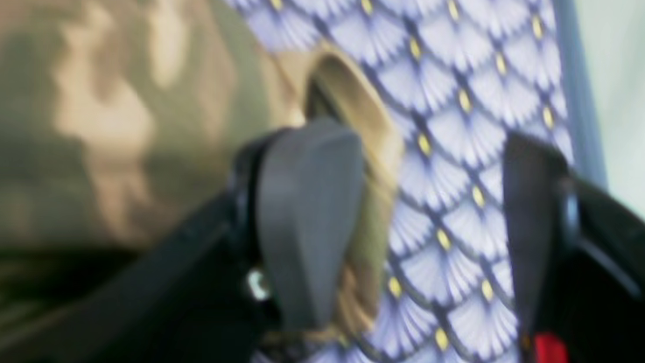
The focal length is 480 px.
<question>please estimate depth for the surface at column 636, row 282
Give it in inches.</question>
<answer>Around 2.4 inches</answer>
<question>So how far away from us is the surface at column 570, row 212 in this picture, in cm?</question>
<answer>Around 7.7 centimetres</answer>
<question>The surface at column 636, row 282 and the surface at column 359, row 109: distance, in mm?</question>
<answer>Around 144 millimetres</answer>
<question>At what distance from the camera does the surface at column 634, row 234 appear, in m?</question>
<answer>Around 0.069 metres</answer>
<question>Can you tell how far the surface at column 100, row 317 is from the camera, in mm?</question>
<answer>Around 70 millimetres</answer>
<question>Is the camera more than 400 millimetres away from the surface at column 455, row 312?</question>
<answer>No</answer>
